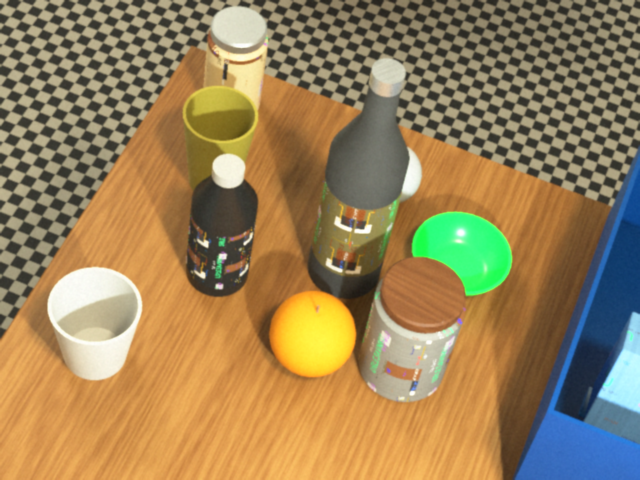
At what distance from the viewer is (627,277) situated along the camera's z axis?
160.6cm

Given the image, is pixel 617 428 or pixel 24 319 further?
pixel 24 319

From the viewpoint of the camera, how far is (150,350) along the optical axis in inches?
58.55

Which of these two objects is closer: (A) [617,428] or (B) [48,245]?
(A) [617,428]

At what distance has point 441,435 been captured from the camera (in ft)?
4.821

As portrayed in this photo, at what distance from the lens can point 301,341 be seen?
1435mm

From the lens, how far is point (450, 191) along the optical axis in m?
1.651

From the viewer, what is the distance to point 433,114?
2889 mm

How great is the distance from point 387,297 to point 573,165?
1.534 meters

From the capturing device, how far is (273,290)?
154.6cm

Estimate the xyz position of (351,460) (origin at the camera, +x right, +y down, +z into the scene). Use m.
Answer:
(0.030, 0.209, 1.442)

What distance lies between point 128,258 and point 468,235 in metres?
0.356

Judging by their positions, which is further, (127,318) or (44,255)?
(44,255)

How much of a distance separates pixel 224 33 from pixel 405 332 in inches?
15.57

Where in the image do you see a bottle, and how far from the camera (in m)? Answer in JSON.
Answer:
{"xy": [361, 191], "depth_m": 1.410}

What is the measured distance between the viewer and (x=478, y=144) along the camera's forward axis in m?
2.858

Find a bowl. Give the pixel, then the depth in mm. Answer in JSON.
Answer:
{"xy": [465, 249], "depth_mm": 1601}

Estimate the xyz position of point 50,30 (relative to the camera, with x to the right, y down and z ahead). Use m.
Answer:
(-0.513, -0.399, 2.900)

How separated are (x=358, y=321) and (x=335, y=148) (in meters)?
0.210
